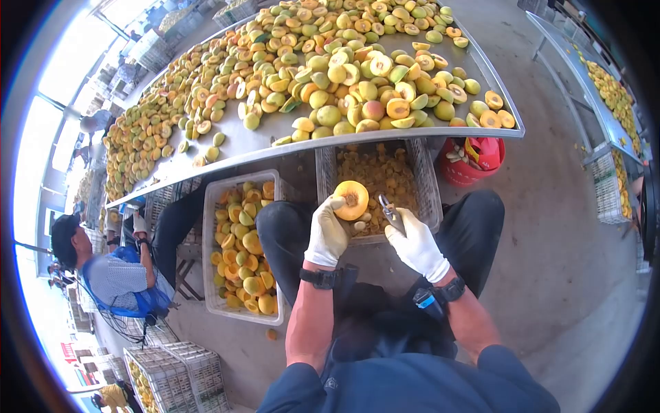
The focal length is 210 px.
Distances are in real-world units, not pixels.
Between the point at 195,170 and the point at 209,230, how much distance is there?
251 mm

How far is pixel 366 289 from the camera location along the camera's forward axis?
0.508 m

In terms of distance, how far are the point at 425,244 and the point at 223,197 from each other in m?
0.772

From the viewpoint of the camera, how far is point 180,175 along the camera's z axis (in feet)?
1.965

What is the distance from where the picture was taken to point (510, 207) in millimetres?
694

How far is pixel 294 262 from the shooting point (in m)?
0.415

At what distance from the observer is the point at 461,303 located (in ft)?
0.982

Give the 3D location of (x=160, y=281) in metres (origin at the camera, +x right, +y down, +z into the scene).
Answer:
(-0.739, 0.283, 0.615)

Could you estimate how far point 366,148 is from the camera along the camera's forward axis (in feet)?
2.890

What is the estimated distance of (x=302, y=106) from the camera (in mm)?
576

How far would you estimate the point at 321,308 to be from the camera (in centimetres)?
35.7

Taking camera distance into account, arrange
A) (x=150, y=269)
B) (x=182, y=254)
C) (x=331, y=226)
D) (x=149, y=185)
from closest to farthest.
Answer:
(x=331, y=226)
(x=150, y=269)
(x=149, y=185)
(x=182, y=254)

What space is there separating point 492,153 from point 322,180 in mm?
564

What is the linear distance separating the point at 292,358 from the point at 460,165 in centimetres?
74.9

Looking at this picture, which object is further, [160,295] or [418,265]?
[160,295]

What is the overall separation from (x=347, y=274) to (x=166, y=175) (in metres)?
0.796

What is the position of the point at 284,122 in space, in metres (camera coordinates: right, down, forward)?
(-0.154, -0.269, 0.571)

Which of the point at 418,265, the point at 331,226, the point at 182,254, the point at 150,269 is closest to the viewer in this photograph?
the point at 418,265

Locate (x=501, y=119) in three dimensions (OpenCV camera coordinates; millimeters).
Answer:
(431, -245, 384)

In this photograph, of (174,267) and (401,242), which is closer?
(401,242)

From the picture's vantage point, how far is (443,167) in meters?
0.750

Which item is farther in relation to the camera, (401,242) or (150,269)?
(150,269)

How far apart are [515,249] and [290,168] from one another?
3.640 feet
